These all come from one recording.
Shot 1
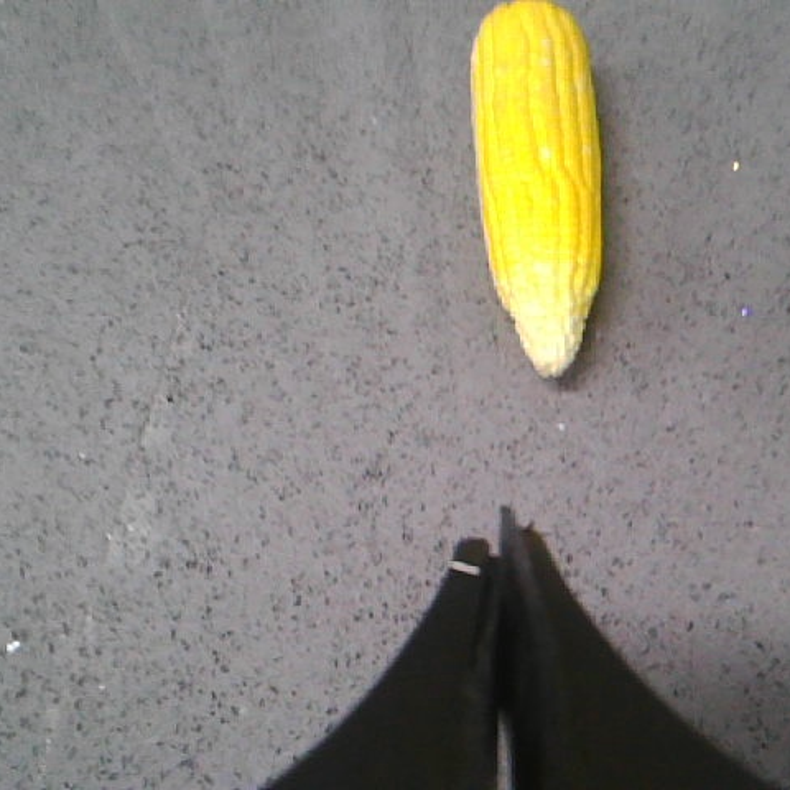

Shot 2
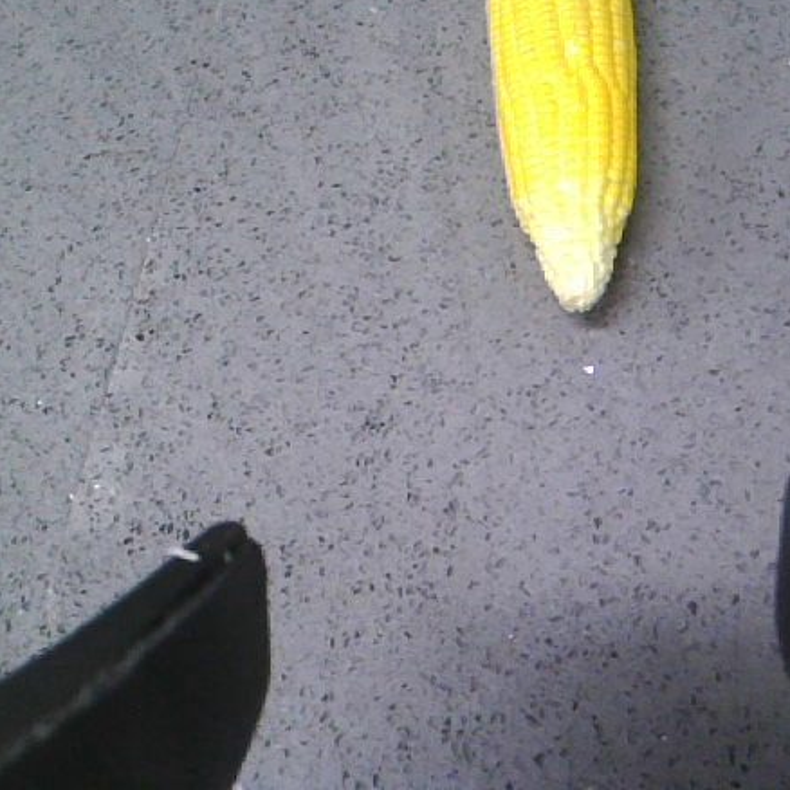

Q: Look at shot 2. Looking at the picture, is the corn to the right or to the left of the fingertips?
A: right
